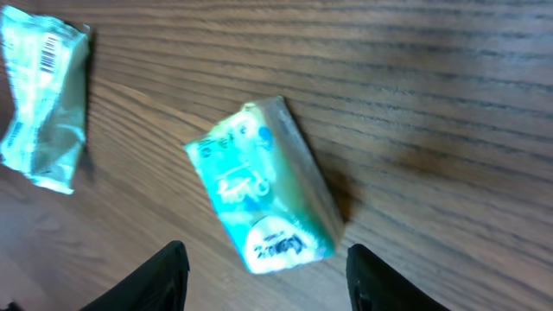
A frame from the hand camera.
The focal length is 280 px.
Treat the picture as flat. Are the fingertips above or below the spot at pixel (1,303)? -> In the picture, the fingertips are above the spot at pixel (1,303).
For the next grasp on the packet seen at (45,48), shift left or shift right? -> It's left for the packet seen at (45,48).
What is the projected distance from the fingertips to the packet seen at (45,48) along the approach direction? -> Roughly 0.127 m ahead of the tips.
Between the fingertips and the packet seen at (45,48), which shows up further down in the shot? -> The fingertips are further down in the shot.
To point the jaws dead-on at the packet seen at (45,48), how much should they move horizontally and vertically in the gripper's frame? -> It's 0.155 m to the left and 0.058 m up.
